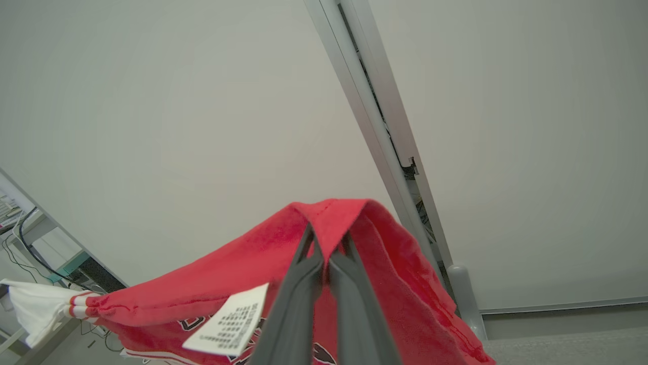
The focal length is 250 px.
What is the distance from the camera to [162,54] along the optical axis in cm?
41.5

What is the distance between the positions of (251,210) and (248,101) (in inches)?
9.03

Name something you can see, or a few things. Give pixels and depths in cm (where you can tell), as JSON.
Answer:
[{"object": "grey metal post", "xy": [376, 132], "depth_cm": 38.7}, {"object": "white label", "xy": [227, 322]}, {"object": "red garment", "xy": [390, 263]}, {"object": "white cuff", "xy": [28, 308]}, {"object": "pale wall", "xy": [152, 116], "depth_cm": 48.8}]

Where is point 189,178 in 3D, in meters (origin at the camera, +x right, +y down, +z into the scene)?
(-0.301, -0.053, 0.548)

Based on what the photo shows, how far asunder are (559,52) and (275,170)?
43.1 cm

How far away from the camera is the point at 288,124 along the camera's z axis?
42.0cm

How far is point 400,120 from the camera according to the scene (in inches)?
14.58

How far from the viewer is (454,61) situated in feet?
1.03

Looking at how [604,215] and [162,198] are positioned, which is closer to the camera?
[604,215]

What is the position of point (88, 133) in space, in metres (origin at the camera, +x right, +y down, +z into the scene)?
(-0.548, -0.160, 0.558)

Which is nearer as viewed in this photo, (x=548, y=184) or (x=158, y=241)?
(x=548, y=184)

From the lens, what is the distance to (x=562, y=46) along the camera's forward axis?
273mm

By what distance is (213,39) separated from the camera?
38.0cm

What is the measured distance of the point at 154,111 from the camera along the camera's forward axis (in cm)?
48.1

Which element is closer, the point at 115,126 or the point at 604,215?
the point at 604,215

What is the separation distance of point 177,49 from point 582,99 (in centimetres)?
58.4

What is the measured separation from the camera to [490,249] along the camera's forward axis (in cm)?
44.0

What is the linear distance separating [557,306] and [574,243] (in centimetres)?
15.9
